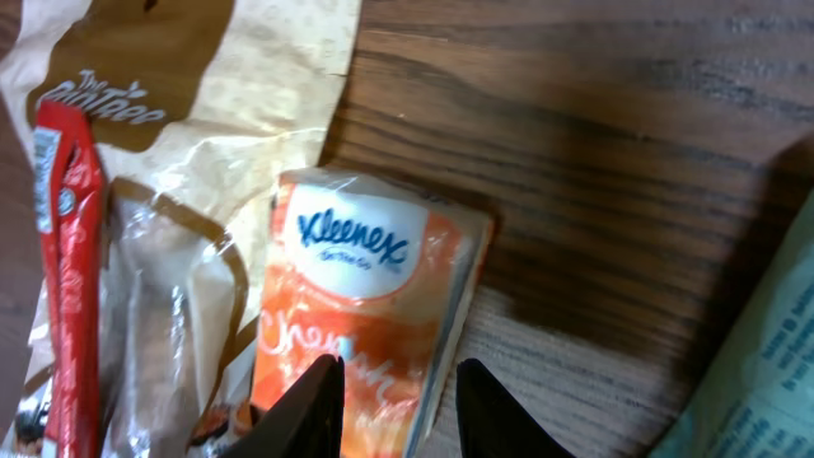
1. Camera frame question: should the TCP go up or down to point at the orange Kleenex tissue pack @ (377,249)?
up
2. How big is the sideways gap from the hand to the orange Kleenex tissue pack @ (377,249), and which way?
left 6 mm
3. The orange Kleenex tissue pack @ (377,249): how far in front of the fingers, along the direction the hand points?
9 mm
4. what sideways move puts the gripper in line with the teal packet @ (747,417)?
right 59 mm
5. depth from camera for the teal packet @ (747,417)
70 mm
